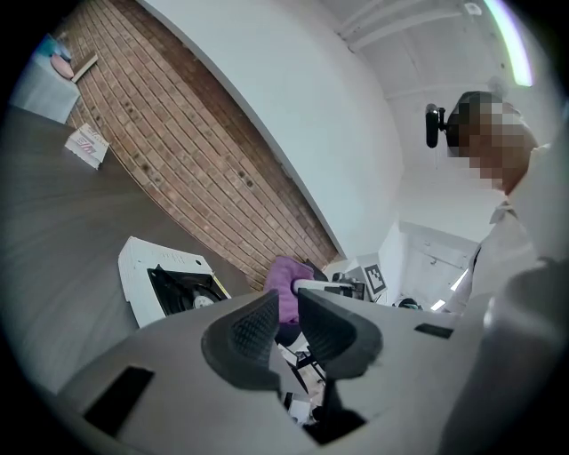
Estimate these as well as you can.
I need to know: is pixel 233,141 over 30 cm from the camera? Yep.
how far away is pixel 316,283 from the camera in this shot
Use cm. 19.8
Which object has the greater depth, pixel 373,186 or pixel 354,177? pixel 373,186
Tell me the distance from the viewpoint to pixel 214,326. Use cm. 5.3
Would you say pixel 213,259 lies more than 39 cm from where the camera is? Yep.
Quick one: depth of pixel 366,129? Use cm. 94.6
How far do you reckon pixel 366,129 is from pixel 354,177? Use cm. 50.4
